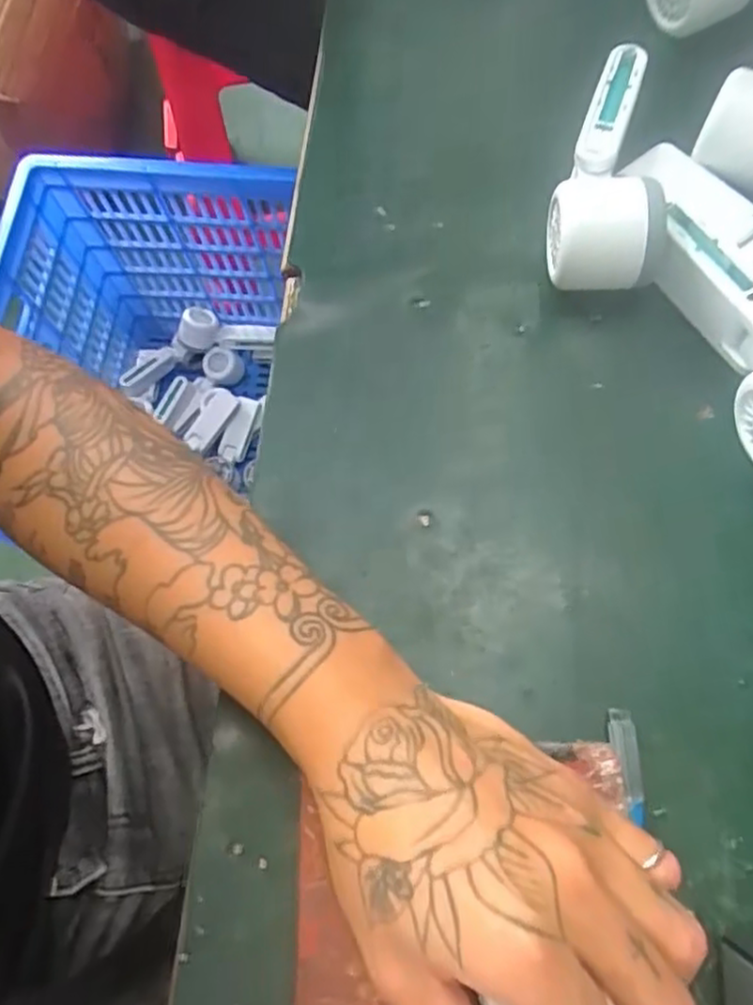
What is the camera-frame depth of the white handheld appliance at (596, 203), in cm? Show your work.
Opposite edges: (613, 49), (612, 291)
Real size parallel to the image plane ≈ 14.3 cm
Size in the image = √((613 - 612)² + (291 - 49)²) = 242 px
Focal length ≈ 700 px
Depth = focal length · real size / size in the image = 700 · 14.3 / 242 = 41.4 cm
